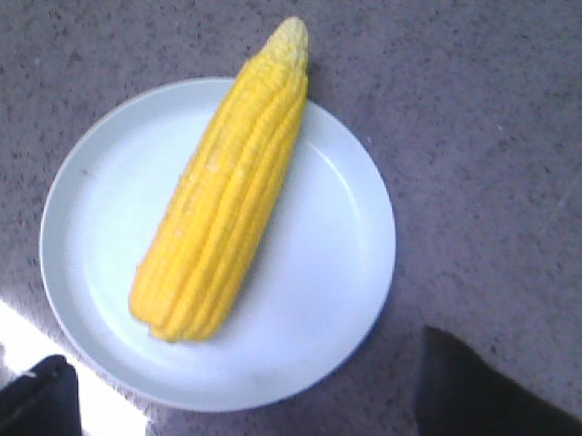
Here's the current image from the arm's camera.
The lateral offset of the plate seen at (312, 297) from the gripper fingertips is 1.4 inches to the right.
From the end effector fingertips to the corn seen at (191, 273) it is 5.0 inches.
For the fingertips to be even with the plate seen at (312, 297), the arm must advance 6.2 inches.
